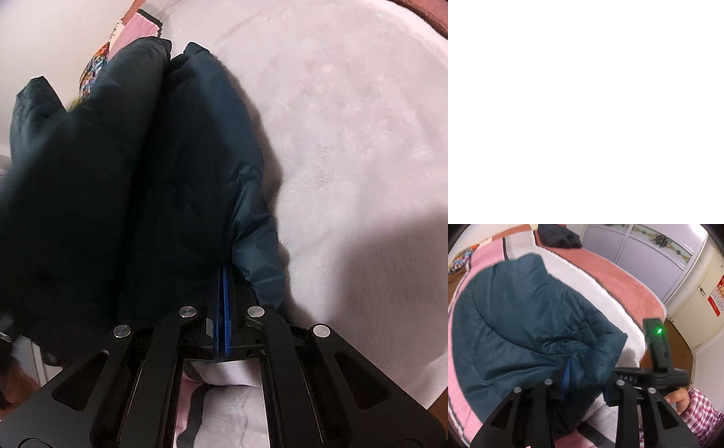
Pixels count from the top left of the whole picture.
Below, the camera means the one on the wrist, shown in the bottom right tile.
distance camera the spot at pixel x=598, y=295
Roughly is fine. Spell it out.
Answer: Thirty-six centimetres.
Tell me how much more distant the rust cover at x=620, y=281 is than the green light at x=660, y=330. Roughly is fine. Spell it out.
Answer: Thirty-six centimetres.
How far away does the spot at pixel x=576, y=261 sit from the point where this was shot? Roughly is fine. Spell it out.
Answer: Fifty centimetres.
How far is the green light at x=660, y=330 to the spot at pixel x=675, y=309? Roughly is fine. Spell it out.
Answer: One hundred fifty-two centimetres.
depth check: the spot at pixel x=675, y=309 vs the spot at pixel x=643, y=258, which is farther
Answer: The spot at pixel x=675, y=309.
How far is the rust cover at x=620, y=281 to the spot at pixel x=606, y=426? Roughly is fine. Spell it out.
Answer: Fifty-nine centimetres.
